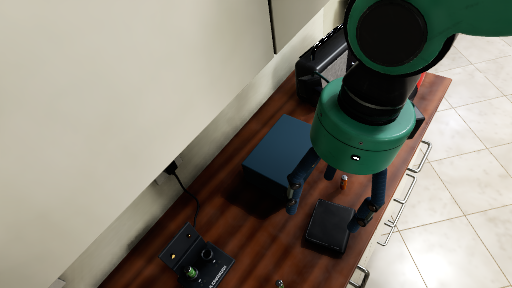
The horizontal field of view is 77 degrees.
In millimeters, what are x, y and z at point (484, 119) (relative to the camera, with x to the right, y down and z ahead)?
(1370, -147, 1921)

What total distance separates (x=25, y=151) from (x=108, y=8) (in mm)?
86

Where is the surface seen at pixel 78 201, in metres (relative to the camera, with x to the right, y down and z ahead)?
(-0.113, 0.036, 0.203)

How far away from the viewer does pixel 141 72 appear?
204 millimetres

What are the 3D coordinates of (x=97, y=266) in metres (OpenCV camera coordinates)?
(-0.356, 0.275, 0.720)

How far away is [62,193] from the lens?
7.55 inches

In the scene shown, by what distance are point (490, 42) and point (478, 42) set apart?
0.077 metres

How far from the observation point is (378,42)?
240 mm

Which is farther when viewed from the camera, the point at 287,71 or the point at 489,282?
the point at 489,282

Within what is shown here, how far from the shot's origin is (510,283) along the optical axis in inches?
54.06

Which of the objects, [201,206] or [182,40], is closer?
[182,40]

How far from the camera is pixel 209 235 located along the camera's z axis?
2.560ft

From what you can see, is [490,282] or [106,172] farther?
[490,282]

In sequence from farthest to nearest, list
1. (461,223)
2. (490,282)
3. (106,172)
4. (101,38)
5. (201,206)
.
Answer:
(461,223), (490,282), (201,206), (106,172), (101,38)

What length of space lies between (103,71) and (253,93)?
2.637ft

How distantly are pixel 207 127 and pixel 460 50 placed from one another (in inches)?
89.72

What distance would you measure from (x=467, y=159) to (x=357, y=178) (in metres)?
1.315

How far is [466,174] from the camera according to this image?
1716mm

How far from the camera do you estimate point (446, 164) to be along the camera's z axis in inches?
69.68

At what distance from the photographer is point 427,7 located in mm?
212

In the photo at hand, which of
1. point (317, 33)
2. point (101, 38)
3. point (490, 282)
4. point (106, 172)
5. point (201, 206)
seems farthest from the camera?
point (490, 282)

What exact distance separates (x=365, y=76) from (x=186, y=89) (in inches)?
6.03

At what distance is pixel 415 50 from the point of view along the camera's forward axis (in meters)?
0.228
